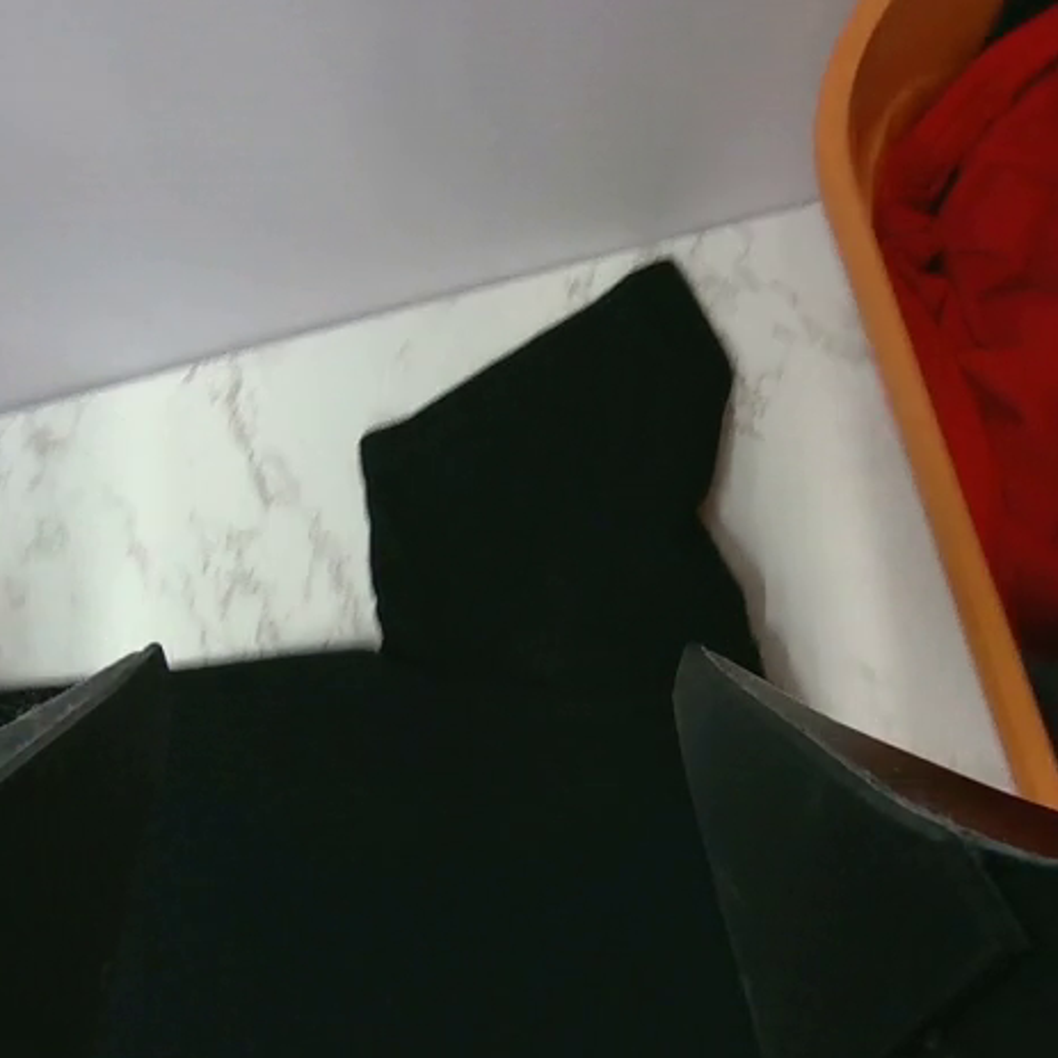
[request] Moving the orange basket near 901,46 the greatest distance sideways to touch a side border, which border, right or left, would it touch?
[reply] left
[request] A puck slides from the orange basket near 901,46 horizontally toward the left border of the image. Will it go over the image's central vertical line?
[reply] yes
